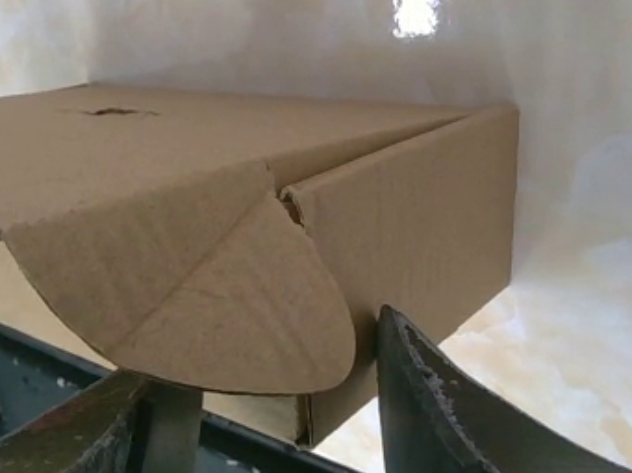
Centering the tool tip on the box at pixel (219, 243) calls for a sideways translation of 11 millimeters to the left.
The photo places the box at pixel (219, 243) at a depth of 116 millimeters.
